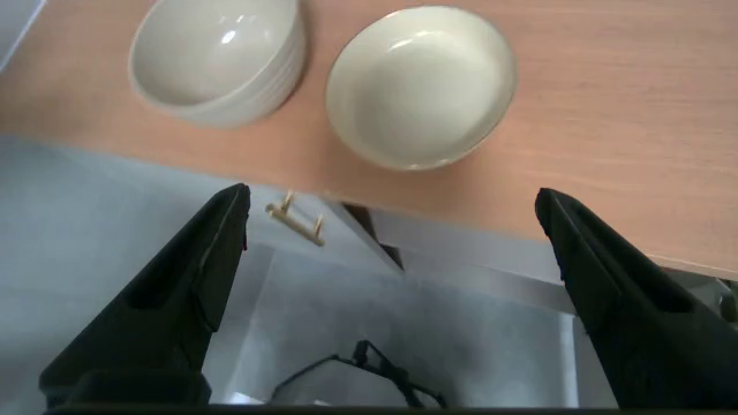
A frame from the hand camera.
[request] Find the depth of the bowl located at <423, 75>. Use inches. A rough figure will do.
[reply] 12
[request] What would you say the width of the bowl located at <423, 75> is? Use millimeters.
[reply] 144
